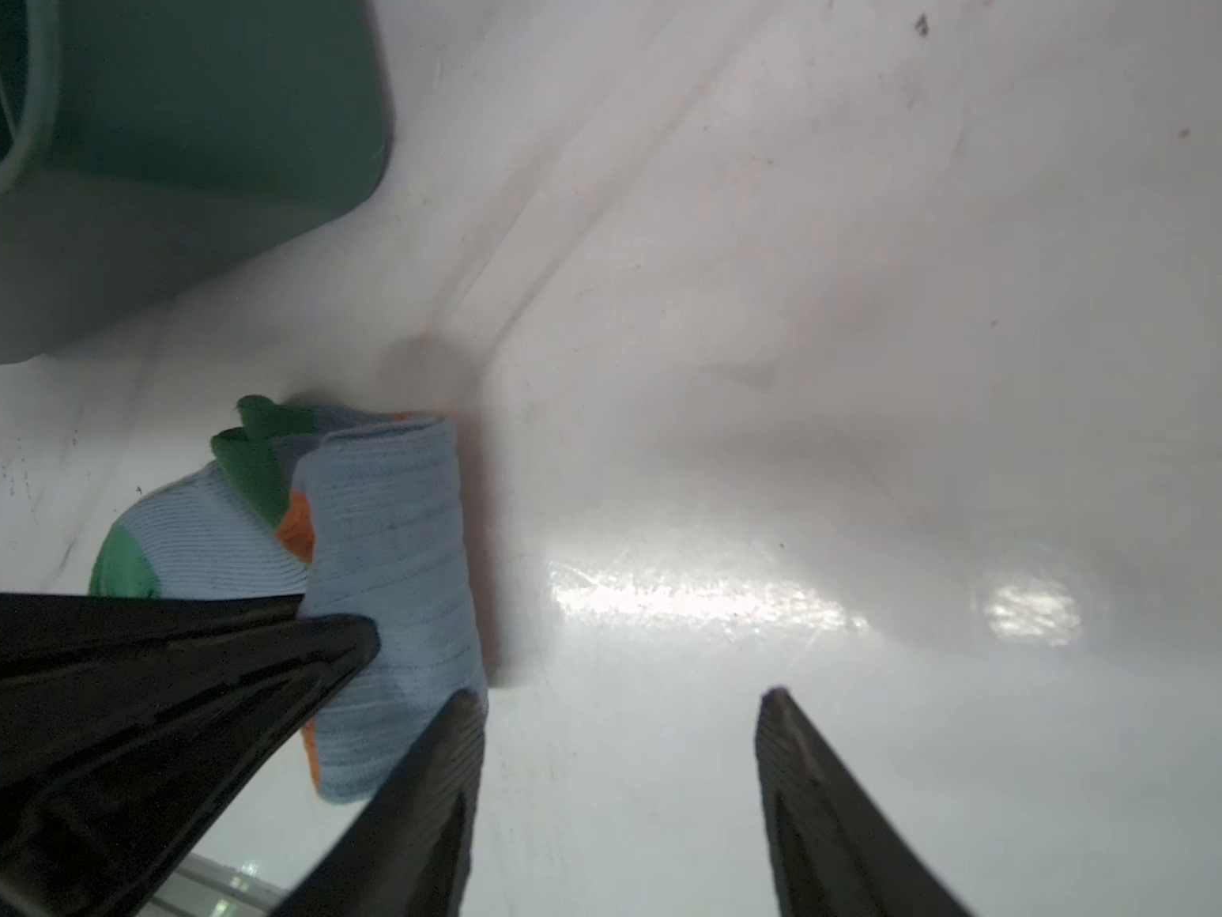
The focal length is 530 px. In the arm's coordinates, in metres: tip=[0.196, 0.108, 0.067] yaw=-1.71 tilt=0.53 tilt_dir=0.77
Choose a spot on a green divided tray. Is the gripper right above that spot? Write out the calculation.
Green divided tray: at (126, 124)
Spot straight below the gripper: (695, 585)
Error right in the picture ≈ -0.095 m
Error up in the picture ≈ 0.102 m
Picture right, in the arm's axes = (cos(yaw), sin(yaw)) = (cos(-1.71), sin(-1.71)) = (-0.139, -0.990)
Picture up, in the arm's axes = (-sin(yaw), cos(yaw)) = (0.990, -0.139)
Move = error right × picture right + error up × picture up = -0.095 × (-0.139, -0.990) + 0.102 × (0.990, -0.139) = (0.114, 0.080) m
Goal = tip + move = (0.196, 0.108) + (0.114, 0.080) = (0.310, 0.188) m
Distance to move = √(0.114² + 0.080²) = 0.139 m
Lined up (within 0.02 m)? 0.139 ≥ 0.02, so no
